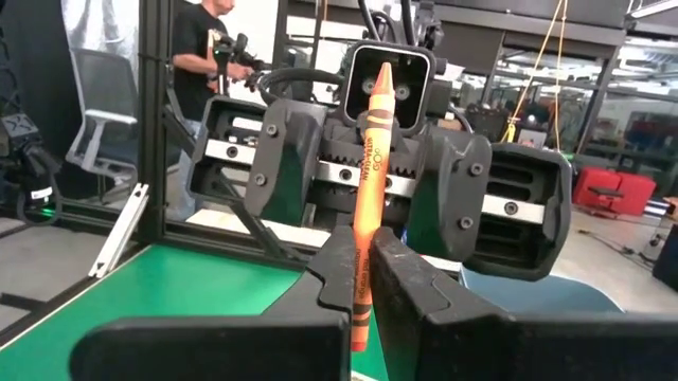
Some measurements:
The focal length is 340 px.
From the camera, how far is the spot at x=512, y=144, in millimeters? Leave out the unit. 168
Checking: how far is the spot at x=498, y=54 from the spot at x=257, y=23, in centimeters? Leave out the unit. 270.2
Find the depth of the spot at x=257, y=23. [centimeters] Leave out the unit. 235.2
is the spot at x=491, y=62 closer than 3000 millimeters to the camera no
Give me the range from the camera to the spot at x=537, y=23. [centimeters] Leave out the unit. 358.7
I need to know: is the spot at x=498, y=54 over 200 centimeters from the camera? yes
